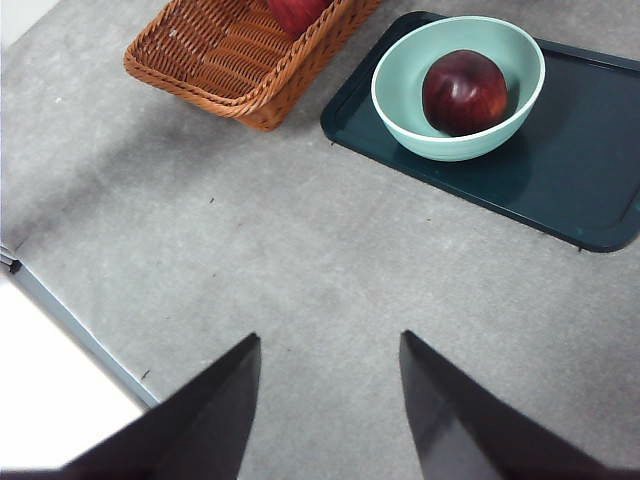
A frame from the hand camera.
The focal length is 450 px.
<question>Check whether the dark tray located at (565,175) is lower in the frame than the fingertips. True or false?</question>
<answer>False.</answer>
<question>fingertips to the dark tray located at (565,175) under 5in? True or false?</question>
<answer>False.</answer>
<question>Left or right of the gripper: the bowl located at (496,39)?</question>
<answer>right</answer>
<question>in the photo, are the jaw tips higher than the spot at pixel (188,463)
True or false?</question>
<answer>True.</answer>
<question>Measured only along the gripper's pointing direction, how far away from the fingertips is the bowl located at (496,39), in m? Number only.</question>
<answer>0.272</answer>
